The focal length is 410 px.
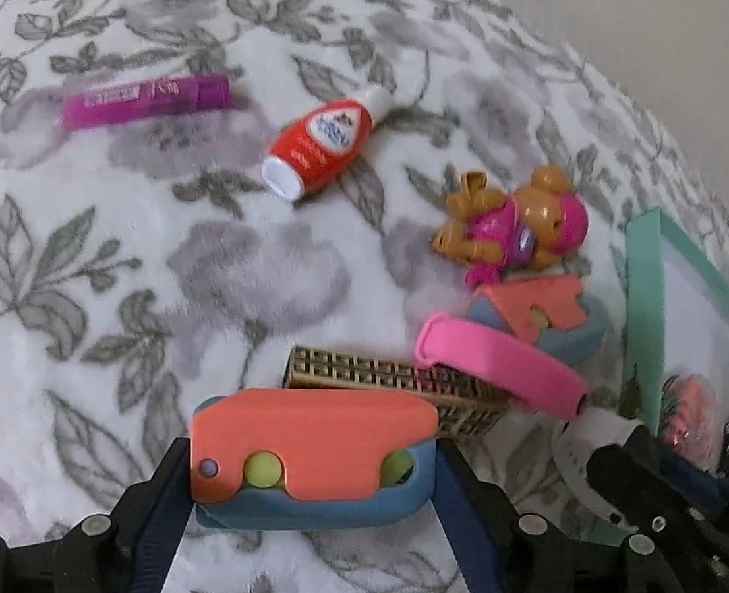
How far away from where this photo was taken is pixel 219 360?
136mm

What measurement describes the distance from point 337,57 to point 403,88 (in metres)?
0.040

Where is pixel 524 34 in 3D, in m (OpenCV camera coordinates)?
(0.144, -0.226, 0.276)

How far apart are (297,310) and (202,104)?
0.349 ft

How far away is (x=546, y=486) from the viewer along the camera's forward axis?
162 millimetres

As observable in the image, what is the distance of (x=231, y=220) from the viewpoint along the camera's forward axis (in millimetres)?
153

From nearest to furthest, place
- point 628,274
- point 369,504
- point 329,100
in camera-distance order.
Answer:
point 369,504, point 329,100, point 628,274

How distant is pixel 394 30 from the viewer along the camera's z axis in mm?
222

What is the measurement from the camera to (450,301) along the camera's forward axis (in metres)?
0.172

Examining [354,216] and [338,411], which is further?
[354,216]

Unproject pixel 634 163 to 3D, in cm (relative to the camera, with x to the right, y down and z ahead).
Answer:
(22.5, -11.4, 26.8)

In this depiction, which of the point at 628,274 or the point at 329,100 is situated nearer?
the point at 329,100

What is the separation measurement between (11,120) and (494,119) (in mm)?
268

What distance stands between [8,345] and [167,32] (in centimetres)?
18.5

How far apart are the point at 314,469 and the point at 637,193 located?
30.0 centimetres

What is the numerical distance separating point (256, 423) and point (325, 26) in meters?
0.225

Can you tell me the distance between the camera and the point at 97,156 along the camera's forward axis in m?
0.144

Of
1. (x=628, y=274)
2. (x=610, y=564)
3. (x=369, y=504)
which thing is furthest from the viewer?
(x=628, y=274)

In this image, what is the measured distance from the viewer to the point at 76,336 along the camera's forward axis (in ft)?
0.399

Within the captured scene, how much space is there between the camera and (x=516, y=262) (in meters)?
0.164

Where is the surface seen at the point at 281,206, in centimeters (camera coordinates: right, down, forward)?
(-3.3, -3.7, 16.1)

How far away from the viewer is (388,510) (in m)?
0.104

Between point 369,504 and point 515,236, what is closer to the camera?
point 369,504
